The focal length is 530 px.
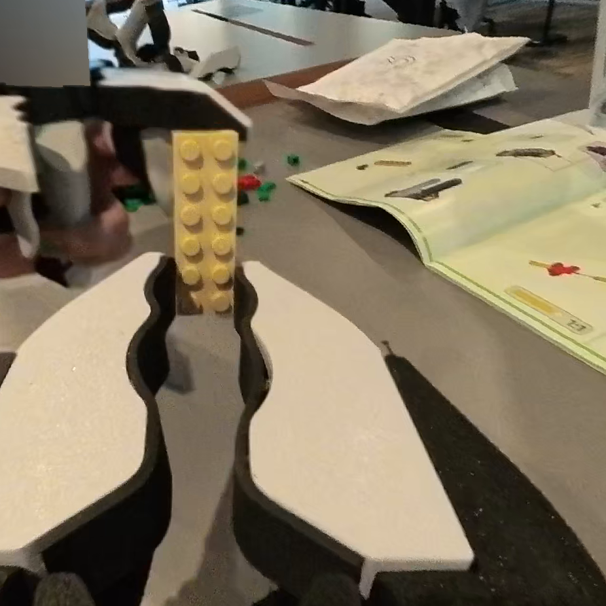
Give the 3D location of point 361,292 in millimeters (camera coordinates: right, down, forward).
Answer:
(31, -7, 336)

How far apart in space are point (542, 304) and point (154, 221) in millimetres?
289

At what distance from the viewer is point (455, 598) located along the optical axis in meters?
0.063

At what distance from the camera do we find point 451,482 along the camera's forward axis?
77mm

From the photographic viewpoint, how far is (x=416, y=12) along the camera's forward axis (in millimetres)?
3392

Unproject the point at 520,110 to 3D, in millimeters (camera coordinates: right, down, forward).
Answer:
(209, -195, 587)

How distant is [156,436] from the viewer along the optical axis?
75 millimetres

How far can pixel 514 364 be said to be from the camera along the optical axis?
0.280m

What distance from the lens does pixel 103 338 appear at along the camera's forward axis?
0.092m

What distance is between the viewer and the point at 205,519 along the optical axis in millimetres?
209

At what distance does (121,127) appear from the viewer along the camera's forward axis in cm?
23.2

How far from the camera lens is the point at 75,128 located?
0.232 meters

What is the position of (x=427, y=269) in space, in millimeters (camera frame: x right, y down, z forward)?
(72, -21, 353)

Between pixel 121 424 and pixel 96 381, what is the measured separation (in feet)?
0.036
